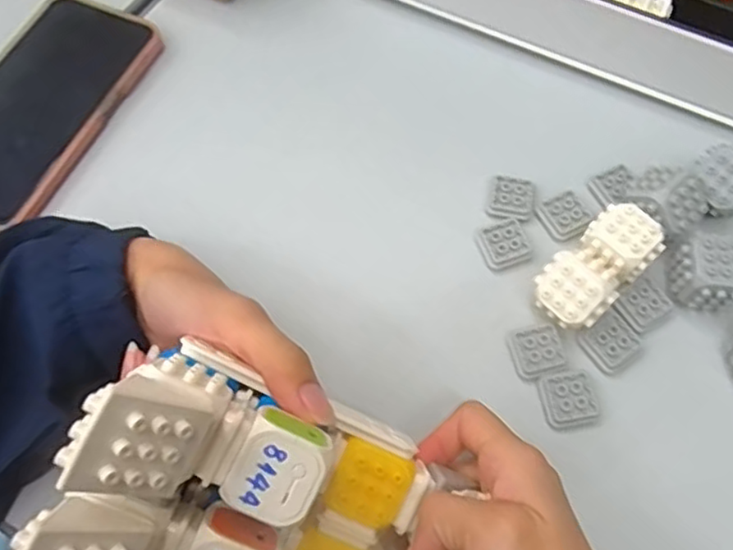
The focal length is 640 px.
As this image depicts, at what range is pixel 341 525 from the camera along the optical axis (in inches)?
10.34

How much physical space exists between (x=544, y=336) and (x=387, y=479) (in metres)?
0.128

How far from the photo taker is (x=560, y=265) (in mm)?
328

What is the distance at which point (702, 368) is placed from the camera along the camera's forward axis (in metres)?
0.339

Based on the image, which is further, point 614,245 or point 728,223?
point 728,223

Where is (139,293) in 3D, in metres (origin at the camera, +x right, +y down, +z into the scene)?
(-0.098, 0.008, 0.286)

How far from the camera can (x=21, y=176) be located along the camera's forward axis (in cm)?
38.9

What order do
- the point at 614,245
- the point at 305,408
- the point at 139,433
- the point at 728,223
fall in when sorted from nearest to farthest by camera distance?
the point at 139,433, the point at 305,408, the point at 614,245, the point at 728,223

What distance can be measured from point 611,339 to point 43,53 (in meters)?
0.393

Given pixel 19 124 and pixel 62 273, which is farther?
pixel 19 124

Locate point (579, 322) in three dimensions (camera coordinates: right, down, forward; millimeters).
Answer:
(109, 24, 325)

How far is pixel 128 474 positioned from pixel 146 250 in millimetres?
141

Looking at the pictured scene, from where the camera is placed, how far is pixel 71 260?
29.9 cm

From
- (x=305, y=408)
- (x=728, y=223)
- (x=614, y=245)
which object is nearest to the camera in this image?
(x=305, y=408)

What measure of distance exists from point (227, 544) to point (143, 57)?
326 millimetres

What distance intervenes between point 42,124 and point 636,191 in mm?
352

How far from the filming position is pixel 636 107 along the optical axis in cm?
43.2

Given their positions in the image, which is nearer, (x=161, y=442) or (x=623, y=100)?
(x=161, y=442)

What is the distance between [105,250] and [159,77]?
6.75 inches

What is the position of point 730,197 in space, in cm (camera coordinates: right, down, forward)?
(20.5, -4.4, 35.1)

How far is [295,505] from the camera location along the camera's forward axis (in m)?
0.218

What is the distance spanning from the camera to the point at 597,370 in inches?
13.12

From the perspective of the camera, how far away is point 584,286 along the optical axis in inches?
12.64
